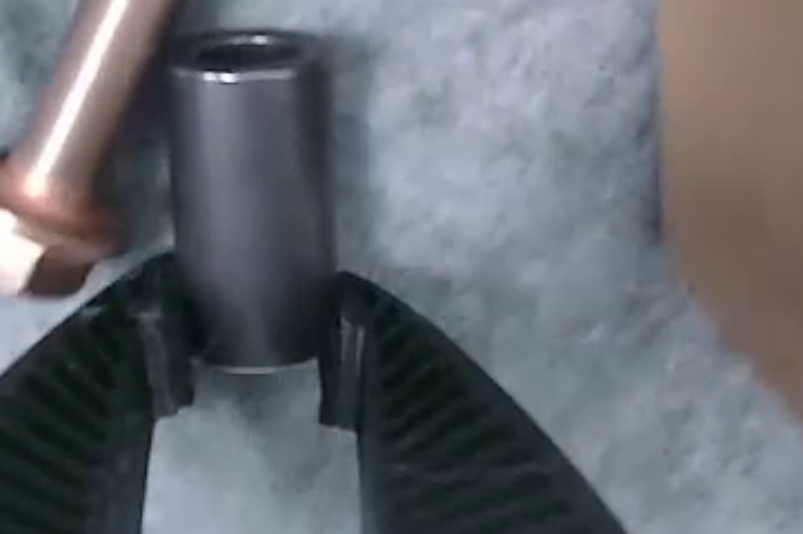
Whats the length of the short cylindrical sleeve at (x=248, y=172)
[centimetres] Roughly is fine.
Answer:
4
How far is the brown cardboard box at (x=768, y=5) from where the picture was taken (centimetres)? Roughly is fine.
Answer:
9
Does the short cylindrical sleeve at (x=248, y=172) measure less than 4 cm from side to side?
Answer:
yes
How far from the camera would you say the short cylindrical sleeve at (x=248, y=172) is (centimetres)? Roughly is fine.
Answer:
11
